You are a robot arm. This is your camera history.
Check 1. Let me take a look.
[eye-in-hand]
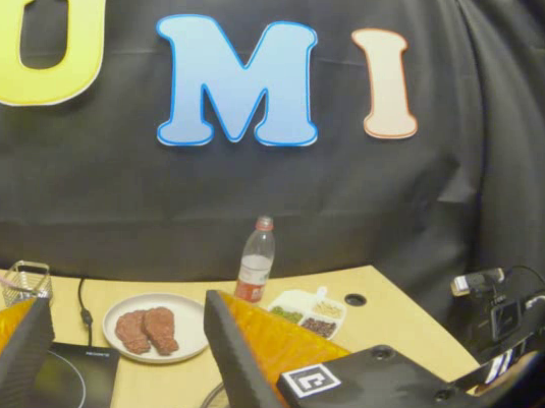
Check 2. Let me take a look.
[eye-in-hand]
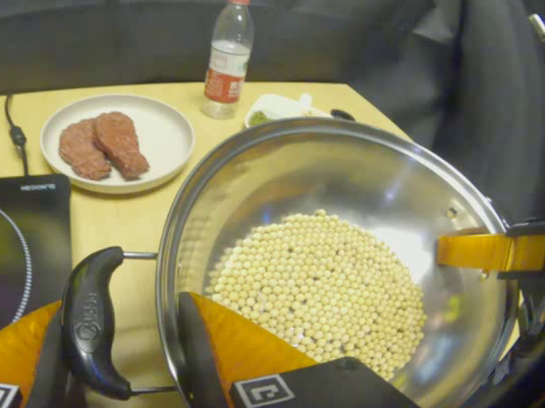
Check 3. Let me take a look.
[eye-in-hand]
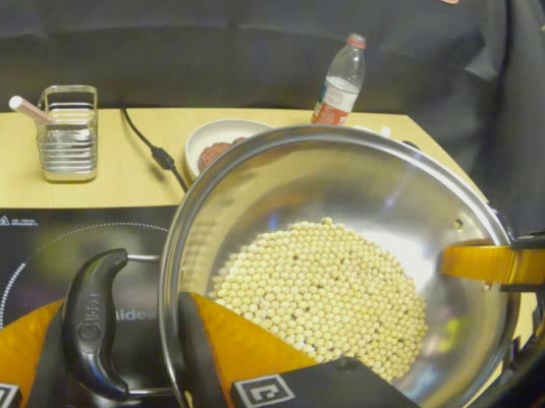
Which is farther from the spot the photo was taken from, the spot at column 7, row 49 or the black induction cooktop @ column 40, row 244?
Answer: the spot at column 7, row 49
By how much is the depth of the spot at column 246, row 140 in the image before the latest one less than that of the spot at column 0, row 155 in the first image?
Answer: 26.1 centimetres
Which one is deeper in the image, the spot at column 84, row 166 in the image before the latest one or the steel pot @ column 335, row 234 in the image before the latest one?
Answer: the spot at column 84, row 166 in the image before the latest one
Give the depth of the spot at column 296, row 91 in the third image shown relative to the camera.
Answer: 64.3 centimetres
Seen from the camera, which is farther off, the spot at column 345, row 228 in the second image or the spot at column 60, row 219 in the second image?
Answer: the spot at column 345, row 228 in the second image
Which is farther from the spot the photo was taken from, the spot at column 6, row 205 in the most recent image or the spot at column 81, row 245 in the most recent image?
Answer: the spot at column 6, row 205 in the most recent image
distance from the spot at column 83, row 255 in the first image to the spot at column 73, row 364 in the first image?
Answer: 34.2 centimetres
